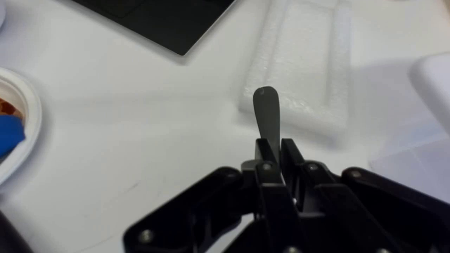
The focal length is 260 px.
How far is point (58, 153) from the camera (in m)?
0.242
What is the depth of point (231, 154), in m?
0.266
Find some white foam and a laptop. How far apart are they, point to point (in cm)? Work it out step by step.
White foam: at (305, 63), depth ≈ 32.5 cm
Laptop: at (175, 31), depth ≈ 33.2 cm
Offset across the image ≈ 17.0 cm
Depth offset = 33.2 - 32.5 = 0.7 cm
Total distance = √(offset across the image² + depth offset²) = √(17.0² + 0.7²) = 17.0 cm
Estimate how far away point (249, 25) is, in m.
0.372
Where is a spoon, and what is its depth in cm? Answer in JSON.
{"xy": [267, 108], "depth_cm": 19.0}
